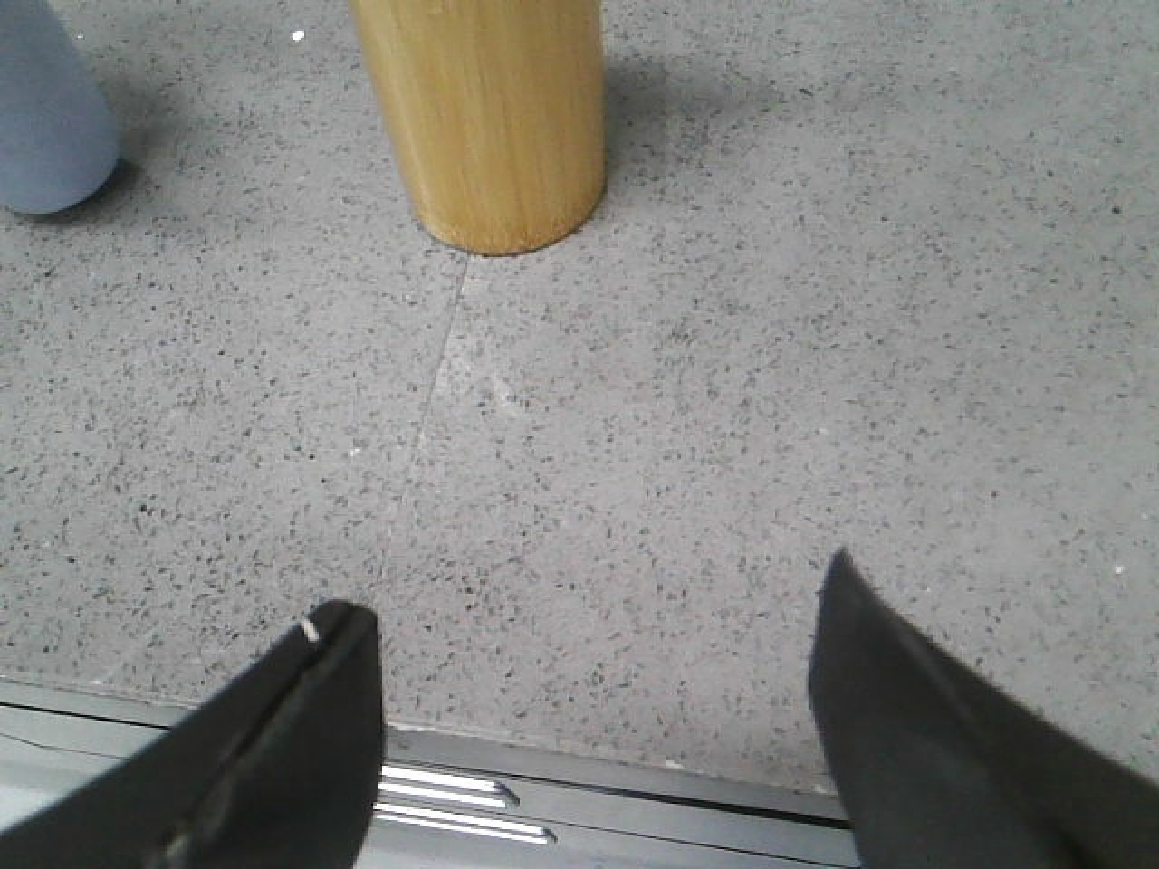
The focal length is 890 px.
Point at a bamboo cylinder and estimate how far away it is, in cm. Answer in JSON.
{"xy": [489, 85], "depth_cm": 27.4}
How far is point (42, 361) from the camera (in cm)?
33.4
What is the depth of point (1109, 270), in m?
0.319
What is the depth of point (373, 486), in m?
0.297
